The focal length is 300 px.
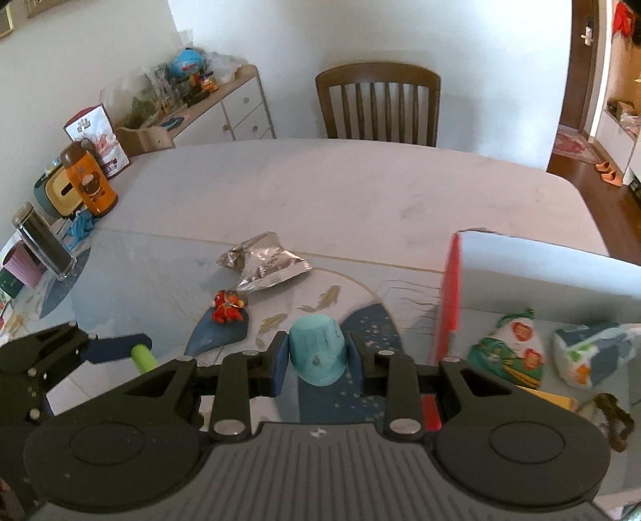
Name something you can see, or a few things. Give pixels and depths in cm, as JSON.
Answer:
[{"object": "small red toy", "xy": [227, 308], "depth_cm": 33.0}, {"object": "crinkled foil packet", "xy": [267, 266], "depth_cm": 33.8}, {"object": "small pale blue cup", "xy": [319, 353], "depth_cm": 11.8}]

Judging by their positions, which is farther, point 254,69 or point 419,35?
point 254,69

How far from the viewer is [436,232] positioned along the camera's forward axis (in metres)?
0.372

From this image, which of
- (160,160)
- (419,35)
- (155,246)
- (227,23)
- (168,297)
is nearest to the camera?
(168,297)

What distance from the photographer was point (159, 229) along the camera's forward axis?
0.481 m

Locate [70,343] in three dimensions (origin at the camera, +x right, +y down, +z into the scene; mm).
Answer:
(-183, 56, 159)

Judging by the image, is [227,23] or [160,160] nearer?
[160,160]

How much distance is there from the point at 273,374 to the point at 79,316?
0.497 m

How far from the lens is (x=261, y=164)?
1.801 feet

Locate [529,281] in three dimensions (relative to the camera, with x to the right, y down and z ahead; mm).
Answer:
(199, 13, 232)

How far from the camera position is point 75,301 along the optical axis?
1.342 feet

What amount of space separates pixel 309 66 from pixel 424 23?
1.605 ft

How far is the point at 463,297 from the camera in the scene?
278mm

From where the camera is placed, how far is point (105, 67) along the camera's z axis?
0.693 m

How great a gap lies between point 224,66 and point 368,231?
108.2 cm

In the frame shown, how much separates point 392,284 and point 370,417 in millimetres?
150

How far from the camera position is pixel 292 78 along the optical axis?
3.500 ft

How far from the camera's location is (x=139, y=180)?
0.641m
